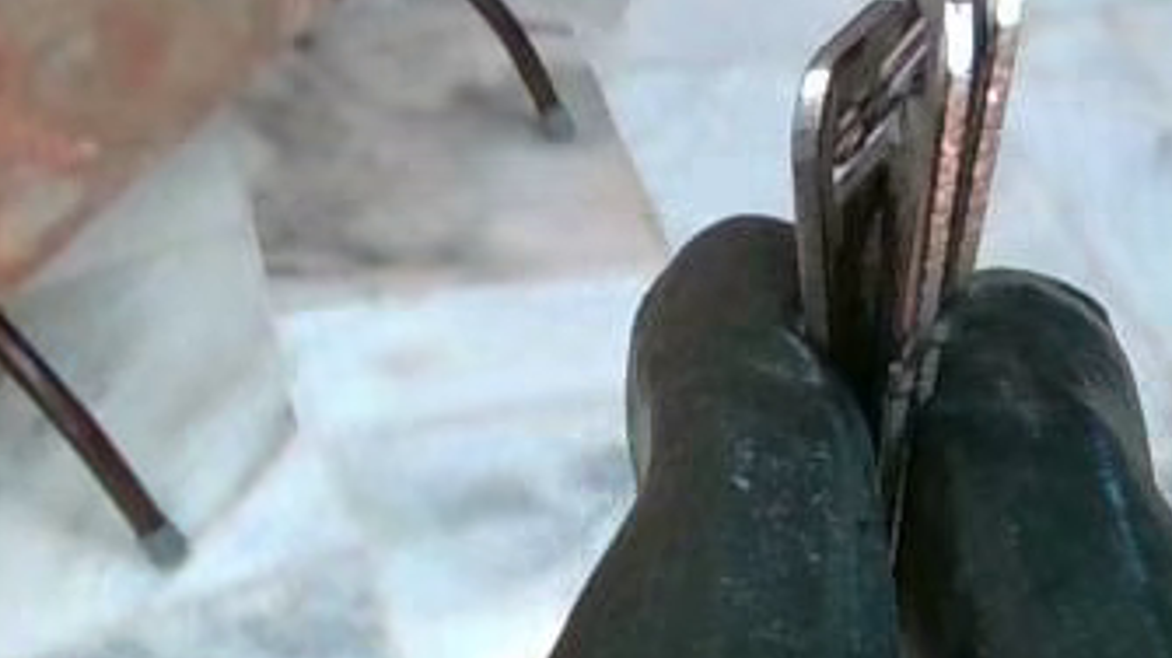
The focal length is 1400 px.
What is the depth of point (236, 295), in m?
1.06
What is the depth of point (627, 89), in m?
1.20
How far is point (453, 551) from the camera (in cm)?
93.1
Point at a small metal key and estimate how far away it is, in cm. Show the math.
Position in the image: (862, 96)
Edge pixels: (794, 138), (990, 176)
Size in the image = √((990 - 794)² + (176 - 138)²) = 200 px
Real size ≈ 1.2 cm
Depth = focal length × real size / size in the image = 1400 × 1.2 / 200 = 8.4 cm
